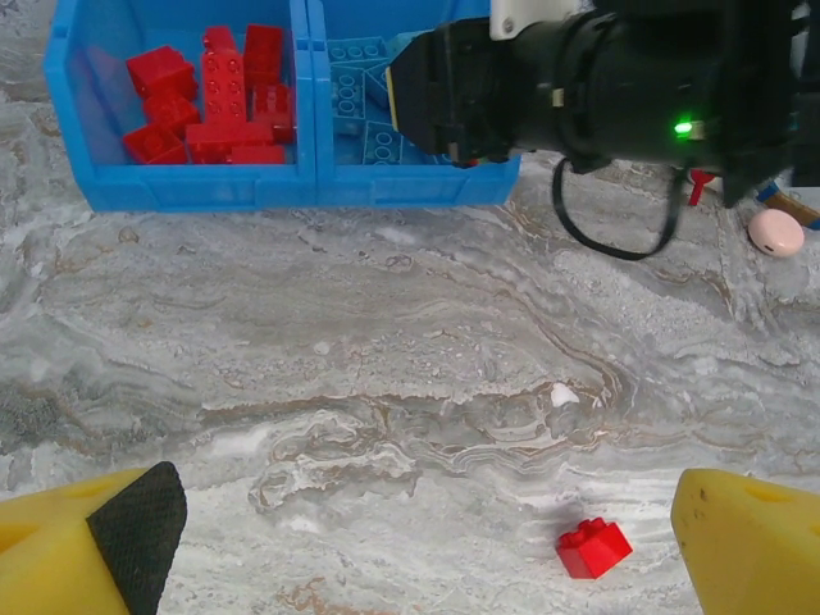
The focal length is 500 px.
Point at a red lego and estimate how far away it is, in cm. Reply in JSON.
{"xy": [593, 550], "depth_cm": 29.5}
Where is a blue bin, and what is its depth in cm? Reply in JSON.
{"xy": [95, 32], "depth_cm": 33.8}
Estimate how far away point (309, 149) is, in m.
0.338
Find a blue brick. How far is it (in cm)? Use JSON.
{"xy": [382, 141], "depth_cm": 42.6}
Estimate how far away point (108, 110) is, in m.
0.346
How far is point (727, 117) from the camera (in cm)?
16.6
